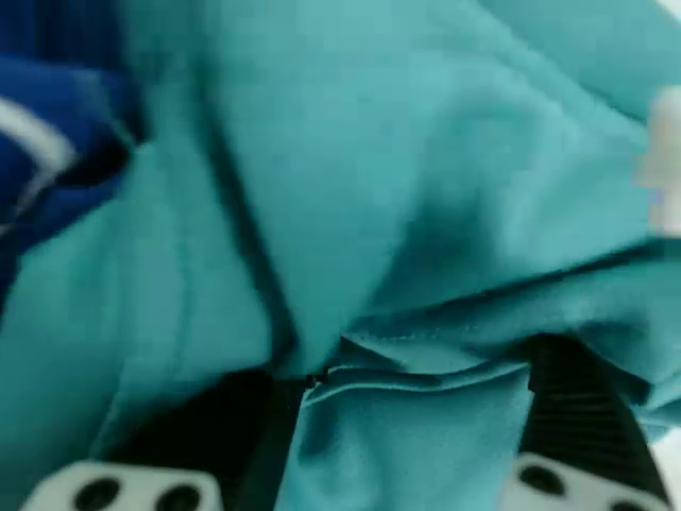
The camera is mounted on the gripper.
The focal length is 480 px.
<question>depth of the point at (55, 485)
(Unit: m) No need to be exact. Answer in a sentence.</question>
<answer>Along the camera's viewing axis, the point at (55, 485) is 0.07 metres out.</answer>
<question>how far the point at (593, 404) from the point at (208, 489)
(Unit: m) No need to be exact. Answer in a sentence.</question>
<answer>The distance from the point at (593, 404) to the point at (208, 489) is 0.07 metres.</answer>
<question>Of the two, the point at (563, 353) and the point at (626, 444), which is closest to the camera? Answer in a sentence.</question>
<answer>Comparing how far the point at (563, 353) and the point at (626, 444) are from the camera, the nearer is the point at (626, 444).</answer>
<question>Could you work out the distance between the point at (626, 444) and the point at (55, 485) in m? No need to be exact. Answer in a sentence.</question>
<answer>In the real scene, the point at (626, 444) and the point at (55, 485) are separated by 0.09 metres, point to point.</answer>
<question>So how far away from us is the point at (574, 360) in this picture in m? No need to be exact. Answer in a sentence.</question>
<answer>From where the picture was taken, the point at (574, 360) is about 0.11 metres away.</answer>
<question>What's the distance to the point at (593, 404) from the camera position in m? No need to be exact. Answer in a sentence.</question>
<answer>The point at (593, 404) sits 0.09 metres from the camera.</answer>
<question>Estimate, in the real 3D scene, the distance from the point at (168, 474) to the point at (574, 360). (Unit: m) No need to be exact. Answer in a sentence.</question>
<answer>The distance of the point at (168, 474) from the point at (574, 360) is about 0.08 metres.</answer>
